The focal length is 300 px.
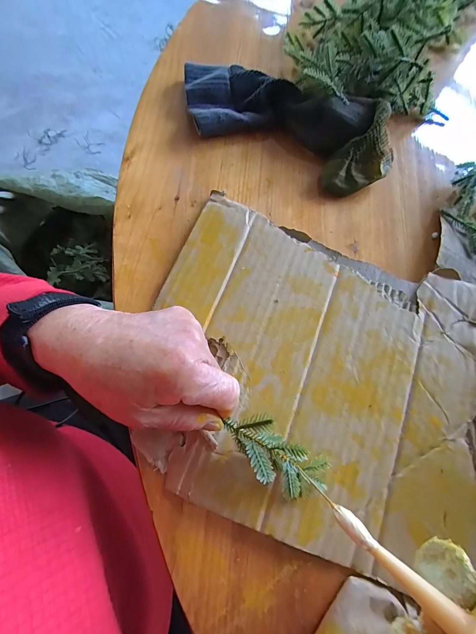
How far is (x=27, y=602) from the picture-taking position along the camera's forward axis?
0.514 ft

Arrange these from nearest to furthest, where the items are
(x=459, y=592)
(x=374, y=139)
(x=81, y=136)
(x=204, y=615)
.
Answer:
(x=459, y=592) < (x=204, y=615) < (x=374, y=139) < (x=81, y=136)

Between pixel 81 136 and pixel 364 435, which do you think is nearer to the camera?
pixel 364 435

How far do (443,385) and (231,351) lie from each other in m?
0.167

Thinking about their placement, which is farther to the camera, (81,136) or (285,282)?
(81,136)

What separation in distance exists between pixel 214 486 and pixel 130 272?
0.180 meters

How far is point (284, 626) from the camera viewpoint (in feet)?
0.629

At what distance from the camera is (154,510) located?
20.5 centimetres

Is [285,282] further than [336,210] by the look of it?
No

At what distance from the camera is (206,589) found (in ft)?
0.635

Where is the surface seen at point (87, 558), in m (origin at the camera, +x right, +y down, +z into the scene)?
(-0.097, 0.155, 0.195)

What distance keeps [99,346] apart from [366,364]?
0.195 meters

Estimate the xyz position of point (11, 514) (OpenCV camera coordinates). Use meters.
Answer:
(-0.127, 0.111, 0.170)

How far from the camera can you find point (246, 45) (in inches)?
14.74

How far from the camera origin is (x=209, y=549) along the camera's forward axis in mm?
200

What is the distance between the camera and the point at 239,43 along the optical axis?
1.227 feet

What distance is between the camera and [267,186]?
30.3cm

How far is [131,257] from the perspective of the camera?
0.265 metres

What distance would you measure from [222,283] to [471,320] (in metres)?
0.212

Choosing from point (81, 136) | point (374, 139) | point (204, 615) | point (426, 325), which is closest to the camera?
point (204, 615)

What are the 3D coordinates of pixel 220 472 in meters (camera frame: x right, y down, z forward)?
(-0.012, 0.107, 0.210)

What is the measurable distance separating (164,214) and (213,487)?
0.231m

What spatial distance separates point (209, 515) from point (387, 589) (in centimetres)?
12.4
